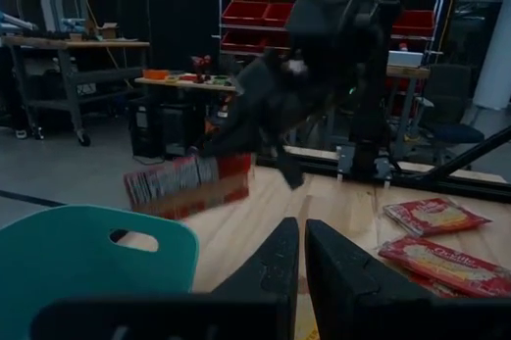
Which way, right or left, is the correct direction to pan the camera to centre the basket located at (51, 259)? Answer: Left.
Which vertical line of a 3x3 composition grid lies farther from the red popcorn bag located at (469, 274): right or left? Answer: Left.
